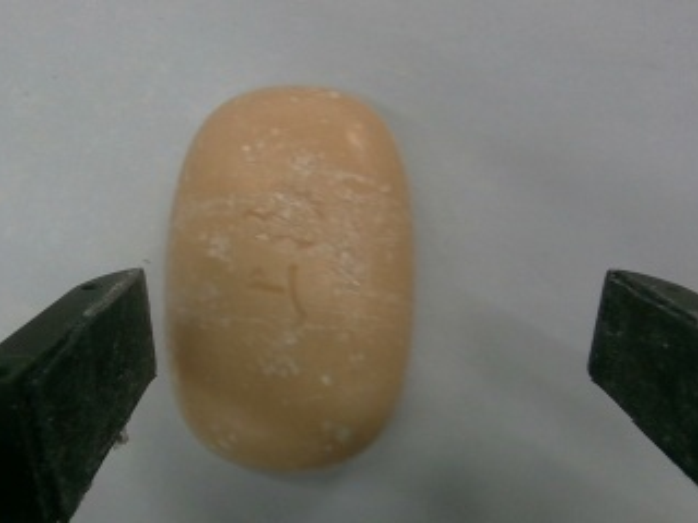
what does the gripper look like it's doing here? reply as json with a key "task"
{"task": "lining up to pick up a tan, rounded object"}
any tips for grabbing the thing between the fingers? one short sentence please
center the gripper over it first, then close gently on its long sides so it doesn't slip or get squashed.
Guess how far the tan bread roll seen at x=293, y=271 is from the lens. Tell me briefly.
Roughly 4.1 inches.
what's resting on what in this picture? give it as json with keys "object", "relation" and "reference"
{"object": "tan rounded object", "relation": "on", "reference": "plain grey surface"}
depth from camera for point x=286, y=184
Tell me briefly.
It's roughly 4.2 inches from the lens.
